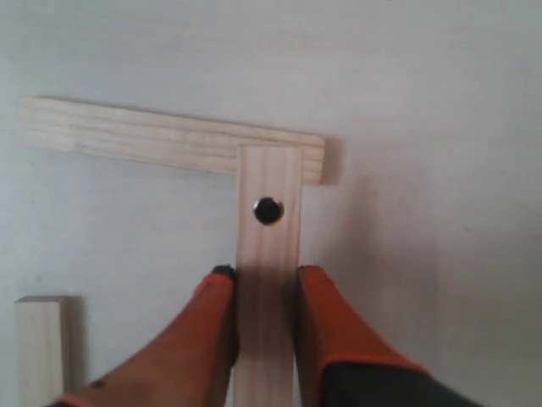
the holed wooden stick seen at [268, 255] depth value - 10.4 cm
measured depth of the spot at pixel [481, 96] - 14.9 cm
the spot at pixel [280, 153] depth from viewpoint - 10.2 cm
the plain stick seen at [153, 140] depth (from camera) - 15.0 cm
